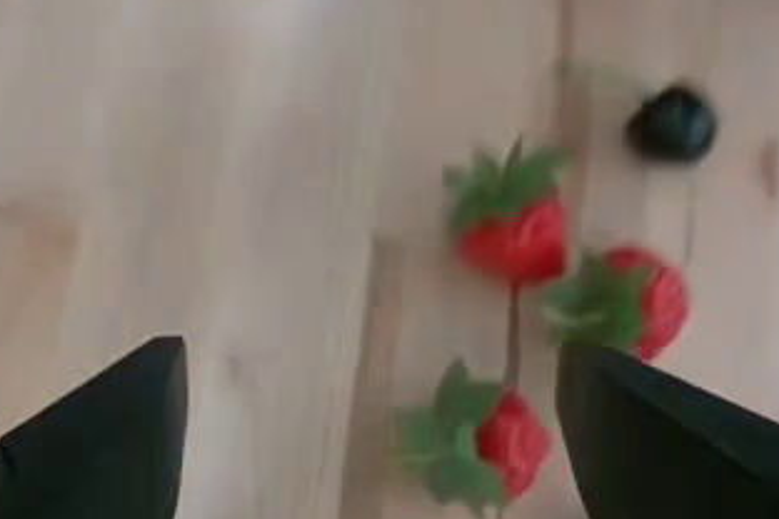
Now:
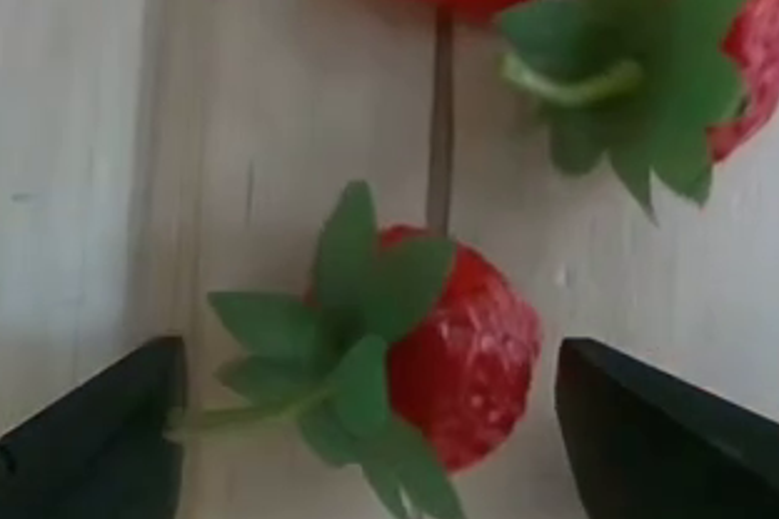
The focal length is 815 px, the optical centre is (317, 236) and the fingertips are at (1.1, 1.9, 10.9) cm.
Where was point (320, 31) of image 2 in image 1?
[455, 287]
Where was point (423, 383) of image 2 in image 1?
[492, 443]
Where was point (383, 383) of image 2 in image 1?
[473, 443]
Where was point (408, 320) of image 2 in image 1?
[483, 418]
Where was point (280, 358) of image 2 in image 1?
[433, 433]
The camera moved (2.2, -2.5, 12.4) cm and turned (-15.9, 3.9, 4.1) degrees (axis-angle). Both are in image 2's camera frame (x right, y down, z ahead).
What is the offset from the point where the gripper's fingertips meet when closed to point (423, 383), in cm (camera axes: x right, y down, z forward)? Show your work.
Match in image 1: (492, 443)
Lens distortion: small
Corrected for the turn = (492, 443) rotated by (15.9, -3.9, -4.1) degrees = (436, 201)
Parallax in y = 201 - 383 = -182 px
Pixels from centre = 201 - 236 = -35 px
Depth = (focal length × move down - pixels from centre × move ahead) / parallax = (815 × (-2.5) - (-35) × 12.4) / (-182) = (-2037.5 - (-434)) / (-182) = -1603.5 / (-182) = 8.8 cm
Right of the camera = (x - centre x) × depth / focal length = (423 - 317) × 8.8 / 815 = 1.1 cm
Down from the camera = (y - centre y) × depth / focal length = (383 - 236) × 8.8 / 815 = 1.6 cm
Offset = (right, down, depth) - fingertips = (1.1, 1.6, 8.8) - (1.1, 1.9, 10.9) = (0.0, -0.3, -2.1) cm
If I closed now, would that point be between the fingertips? yes
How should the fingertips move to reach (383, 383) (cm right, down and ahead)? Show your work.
Match in image 1: (473, 443)
Lens distortion: small
Corrected for the turn = (473, 443) rotated by (15.9, -3.9, -4.1) degrees = (418, 203)
Parallax in y = 203 - 383 = -180 px
Pixels from centre = 203 - 236 = -33 px
Depth = (focal length × move down - pixels from centre × move ahead) / parallax = (815 × (-2.5) - (-33) × 12.4) / (-180) = (-2037.5 - (-409.2)) / (-180) = -1628.3 / (-180) = 9.0 cm
Right of the camera = (x - centre x) × depth / focal length = (383 - 317) × 9.0 / 815 = 0.7 cm
Down from the camera = (y - centre y) × depth / focal length = (383 - 236) × 9.0 / 815 = 1.6 cm
Offset = (right, down, depth) - fingertips = (0.7, 1.6, 9.0) - (1.1, 1.9, 10.9) = (-0.4, -0.3, -1.9) cm
If I closed now, would that point be between the fingertips? yes
